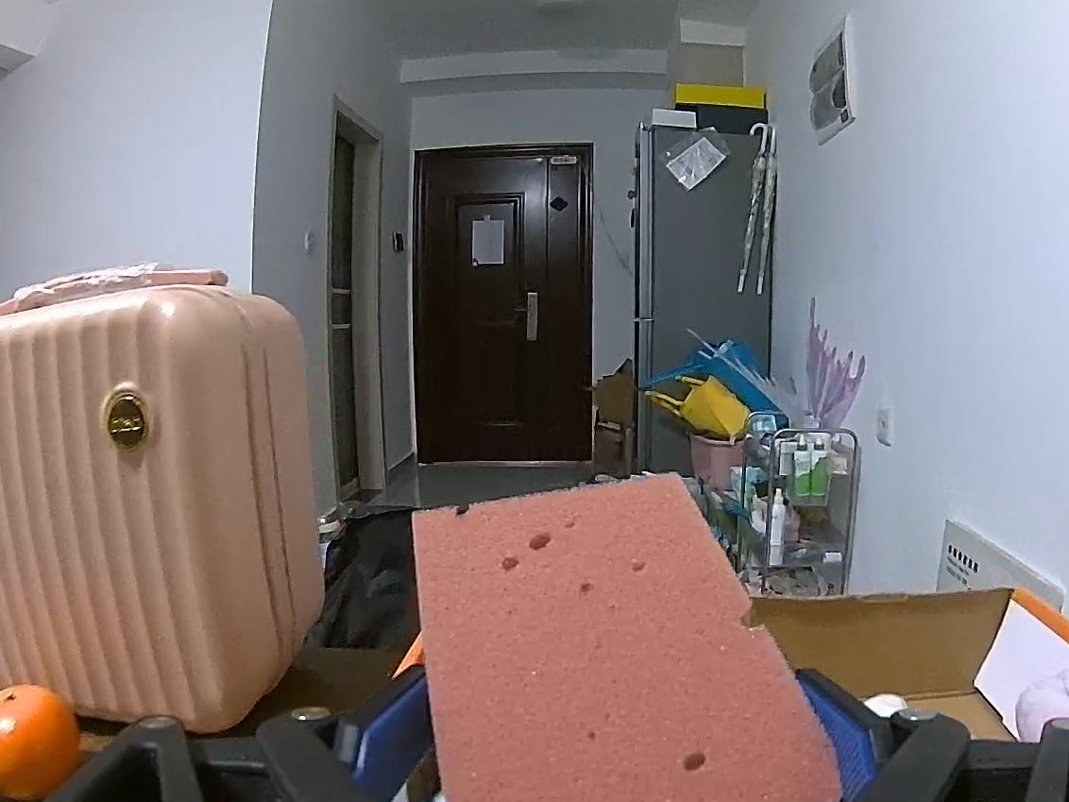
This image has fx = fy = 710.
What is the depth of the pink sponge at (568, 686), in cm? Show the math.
Actual span ≈ 6.7 cm
Edges: (431, 708), (780, 653)
Span in pixels = √((780 - 431)² + (708 - 653)²) = 353 px
Distance = focal length × actual span / span in pixels = 710 × 6.7 / 353 = 13.5 cm
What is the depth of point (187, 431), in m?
0.28
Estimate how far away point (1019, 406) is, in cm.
109.0
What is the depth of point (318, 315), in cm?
298.0
